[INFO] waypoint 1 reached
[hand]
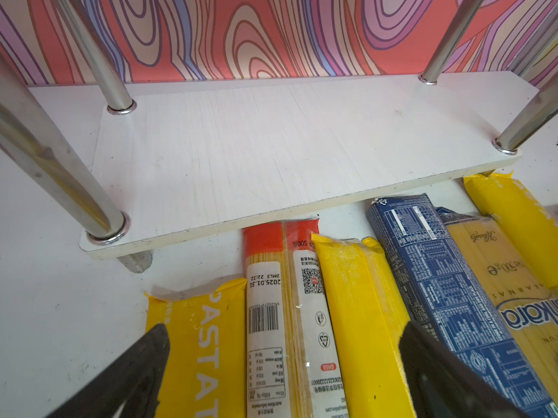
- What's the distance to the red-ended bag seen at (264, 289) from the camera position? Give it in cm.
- Approx. 21.5cm.
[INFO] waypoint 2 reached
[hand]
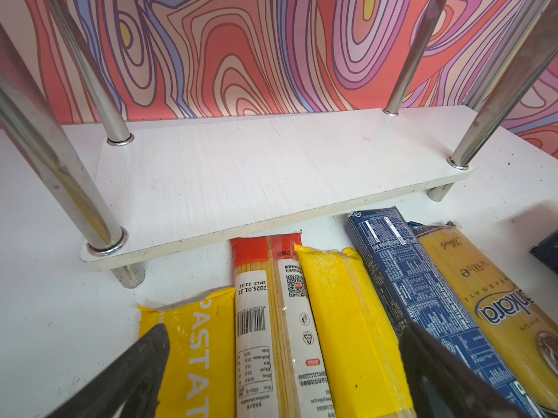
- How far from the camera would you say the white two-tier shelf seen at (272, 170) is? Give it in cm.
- Approx. 30.0cm.
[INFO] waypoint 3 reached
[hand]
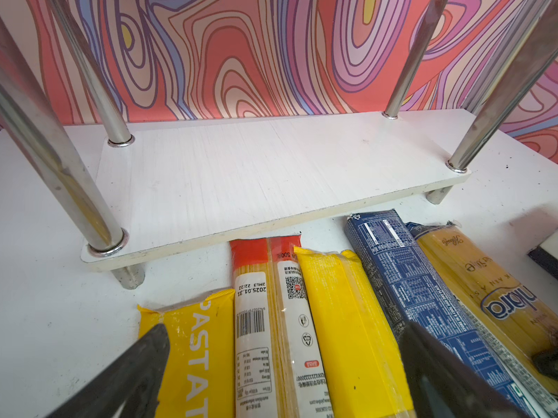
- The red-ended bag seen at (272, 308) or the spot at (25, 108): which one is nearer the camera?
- The spot at (25, 108).
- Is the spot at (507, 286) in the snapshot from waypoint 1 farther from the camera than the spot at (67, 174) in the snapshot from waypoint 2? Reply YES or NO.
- YES.
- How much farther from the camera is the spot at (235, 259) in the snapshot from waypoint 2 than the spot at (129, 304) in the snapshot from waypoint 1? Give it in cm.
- 4.5cm.
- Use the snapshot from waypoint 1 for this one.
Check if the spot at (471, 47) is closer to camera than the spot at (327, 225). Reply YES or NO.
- NO.
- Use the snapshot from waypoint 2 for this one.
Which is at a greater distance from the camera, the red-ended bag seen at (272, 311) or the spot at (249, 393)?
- The red-ended bag seen at (272, 311).
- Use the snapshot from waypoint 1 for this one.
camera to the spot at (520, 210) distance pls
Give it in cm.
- Approx. 29.7cm.
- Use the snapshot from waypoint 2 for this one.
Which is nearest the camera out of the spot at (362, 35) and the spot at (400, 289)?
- The spot at (400, 289).
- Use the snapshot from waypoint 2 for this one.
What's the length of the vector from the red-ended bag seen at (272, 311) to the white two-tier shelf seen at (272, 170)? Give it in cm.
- Approx. 15.7cm.
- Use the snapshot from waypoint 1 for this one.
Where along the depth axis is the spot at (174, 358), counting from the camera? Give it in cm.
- Approx. 18.1cm.
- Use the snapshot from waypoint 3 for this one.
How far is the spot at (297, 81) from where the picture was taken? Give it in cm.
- Approx. 54.9cm.
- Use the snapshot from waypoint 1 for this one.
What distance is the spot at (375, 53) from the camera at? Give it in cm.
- Approx. 52.5cm.
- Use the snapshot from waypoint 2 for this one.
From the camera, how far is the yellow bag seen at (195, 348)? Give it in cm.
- Approx. 19.7cm.
